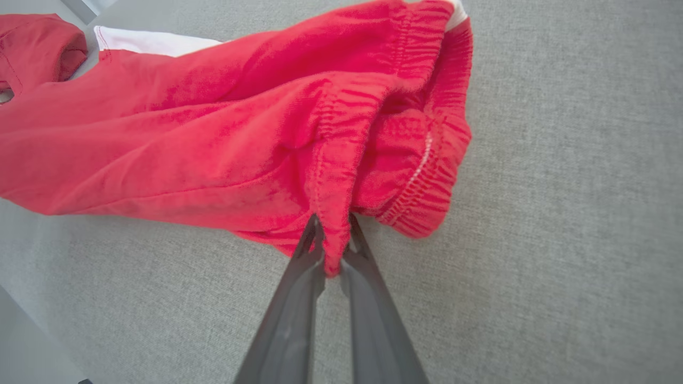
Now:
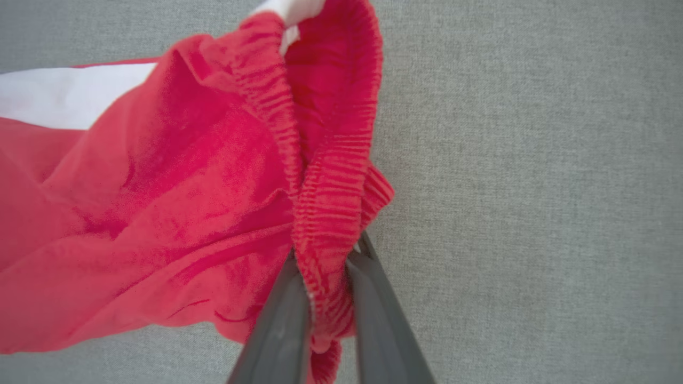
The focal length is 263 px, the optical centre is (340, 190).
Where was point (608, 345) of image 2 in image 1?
out of view
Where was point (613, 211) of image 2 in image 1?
out of view
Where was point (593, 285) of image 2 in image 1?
out of view
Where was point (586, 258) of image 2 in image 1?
out of view
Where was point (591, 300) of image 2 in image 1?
out of view
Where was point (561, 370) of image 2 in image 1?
out of view
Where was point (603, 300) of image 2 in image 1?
out of view
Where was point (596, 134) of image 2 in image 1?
out of view
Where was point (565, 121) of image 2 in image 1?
out of view
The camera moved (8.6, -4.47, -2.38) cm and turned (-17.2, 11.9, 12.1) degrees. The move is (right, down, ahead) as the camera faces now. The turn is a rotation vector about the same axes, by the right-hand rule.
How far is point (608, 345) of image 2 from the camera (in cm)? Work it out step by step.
Match in image 1: out of view, so can't triangulate
Estimated depth ~ 11.3 cm
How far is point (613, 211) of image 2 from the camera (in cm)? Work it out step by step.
Match in image 1: out of view, so can't triangulate
Estimated depth ~ 11.8 cm
